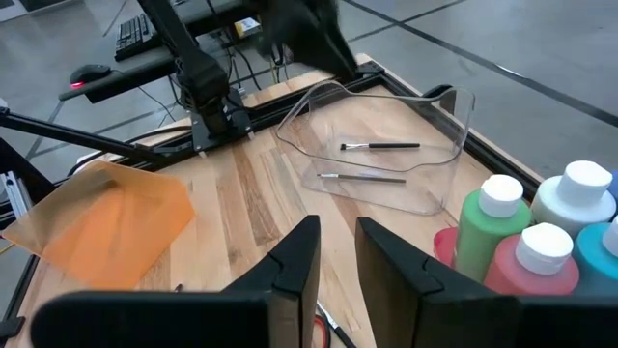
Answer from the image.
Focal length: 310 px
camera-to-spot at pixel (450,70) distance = 2260 millimeters
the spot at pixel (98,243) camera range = 530 millimeters
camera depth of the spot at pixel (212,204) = 540 millimeters
